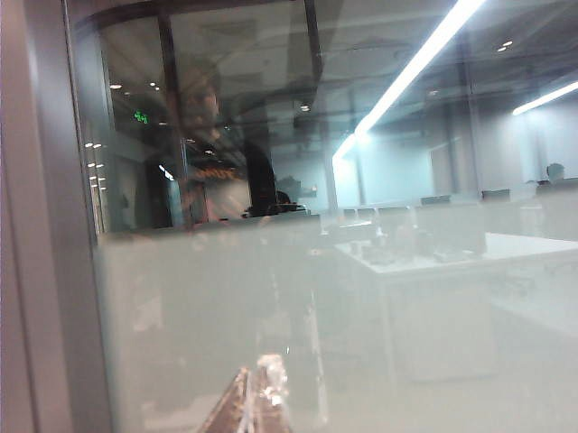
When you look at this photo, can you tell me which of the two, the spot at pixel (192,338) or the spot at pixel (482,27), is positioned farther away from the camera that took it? the spot at pixel (482,27)
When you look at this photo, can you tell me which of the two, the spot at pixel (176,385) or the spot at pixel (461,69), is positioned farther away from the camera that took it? the spot at pixel (461,69)
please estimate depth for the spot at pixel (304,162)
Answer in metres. 3.00 m
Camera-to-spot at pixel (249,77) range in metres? 2.84 m
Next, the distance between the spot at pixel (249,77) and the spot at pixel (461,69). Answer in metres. 1.41 m
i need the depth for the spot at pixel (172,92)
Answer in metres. 2.83 m
